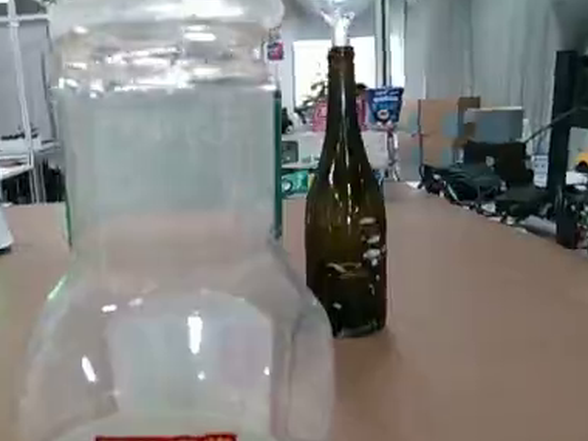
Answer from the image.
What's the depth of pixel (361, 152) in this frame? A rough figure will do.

0.63 m

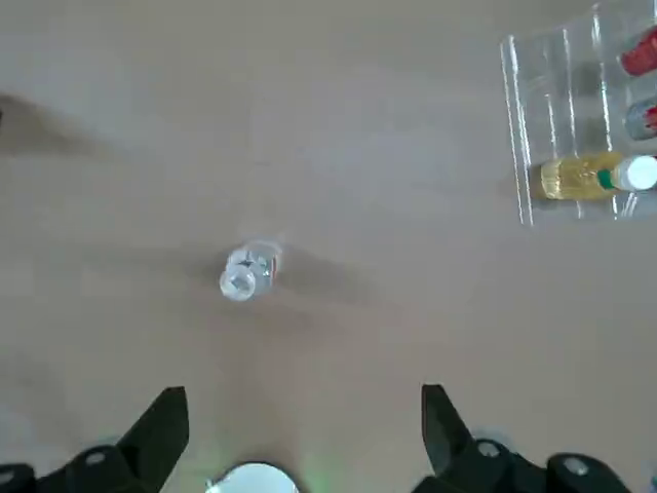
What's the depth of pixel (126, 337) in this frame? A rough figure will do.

0.69 m

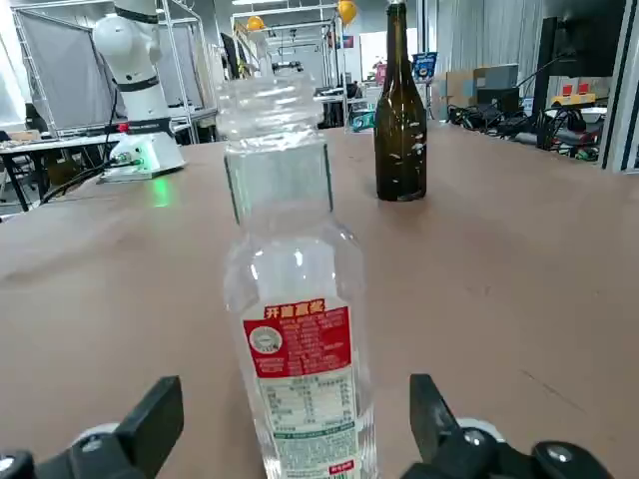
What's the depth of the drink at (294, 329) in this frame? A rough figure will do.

0.15 m

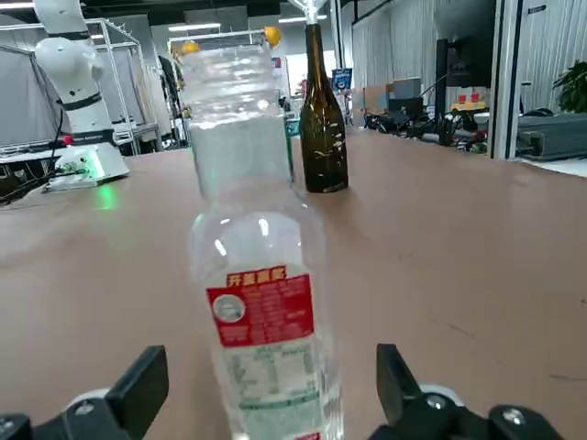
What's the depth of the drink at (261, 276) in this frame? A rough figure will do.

0.14 m

